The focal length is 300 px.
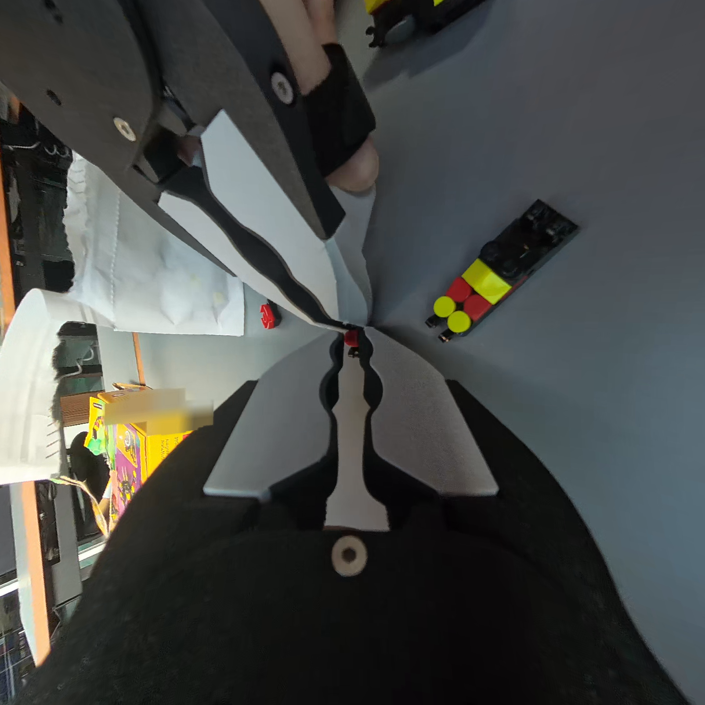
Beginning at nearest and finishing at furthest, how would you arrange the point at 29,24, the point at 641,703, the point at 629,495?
the point at 641,703 < the point at 29,24 < the point at 629,495

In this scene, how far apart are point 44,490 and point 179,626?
5.757 feet

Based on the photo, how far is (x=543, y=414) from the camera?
10.2cm

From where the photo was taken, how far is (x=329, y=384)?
0.322ft

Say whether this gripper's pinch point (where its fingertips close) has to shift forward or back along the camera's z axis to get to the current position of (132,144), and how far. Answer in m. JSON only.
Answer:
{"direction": "back", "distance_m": 0.057}

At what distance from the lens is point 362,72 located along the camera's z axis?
0.143 metres

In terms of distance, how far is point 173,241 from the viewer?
179 millimetres

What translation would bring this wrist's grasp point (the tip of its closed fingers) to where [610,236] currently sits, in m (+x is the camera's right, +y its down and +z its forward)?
(0.079, -0.026, -0.054)

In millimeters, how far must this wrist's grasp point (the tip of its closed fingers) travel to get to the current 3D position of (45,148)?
2293

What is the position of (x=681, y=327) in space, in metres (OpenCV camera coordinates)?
(0.090, -0.007, 0.081)

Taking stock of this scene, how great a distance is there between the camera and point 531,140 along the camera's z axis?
0.333ft

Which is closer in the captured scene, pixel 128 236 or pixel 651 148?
pixel 651 148

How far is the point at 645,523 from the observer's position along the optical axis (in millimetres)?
87

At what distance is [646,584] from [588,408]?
0.052 meters

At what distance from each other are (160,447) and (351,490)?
0.153 meters

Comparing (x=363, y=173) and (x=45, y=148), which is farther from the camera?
(x=45, y=148)

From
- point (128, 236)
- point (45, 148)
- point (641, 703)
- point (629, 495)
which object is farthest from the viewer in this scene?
point (45, 148)

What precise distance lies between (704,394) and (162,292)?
0.230 m

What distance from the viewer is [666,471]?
0.084m

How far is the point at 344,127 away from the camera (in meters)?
0.090

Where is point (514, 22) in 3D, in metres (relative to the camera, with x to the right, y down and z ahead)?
(0.057, -0.115, 0.103)

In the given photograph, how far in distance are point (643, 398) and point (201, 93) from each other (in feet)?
0.467

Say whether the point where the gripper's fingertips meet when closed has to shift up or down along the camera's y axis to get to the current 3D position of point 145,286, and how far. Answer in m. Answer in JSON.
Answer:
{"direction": "up", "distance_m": 0.028}

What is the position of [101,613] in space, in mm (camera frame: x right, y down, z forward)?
(-40, 41, 47)

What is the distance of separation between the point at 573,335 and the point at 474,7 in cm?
12.5

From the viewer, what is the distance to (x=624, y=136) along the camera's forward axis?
87mm

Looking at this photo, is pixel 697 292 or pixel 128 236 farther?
pixel 128 236
